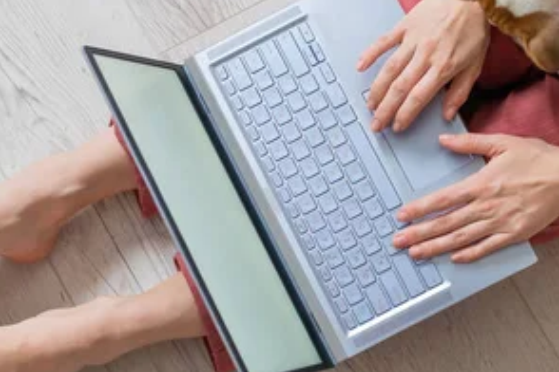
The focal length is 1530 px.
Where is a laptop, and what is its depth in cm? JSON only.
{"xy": [295, 181], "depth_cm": 150.1}
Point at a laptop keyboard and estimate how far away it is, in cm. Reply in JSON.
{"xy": [322, 175], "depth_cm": 149.7}
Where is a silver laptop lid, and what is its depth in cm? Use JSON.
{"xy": [208, 219], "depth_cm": 145.1}
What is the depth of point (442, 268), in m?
1.49
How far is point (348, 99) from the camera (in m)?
1.50
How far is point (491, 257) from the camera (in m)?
1.49
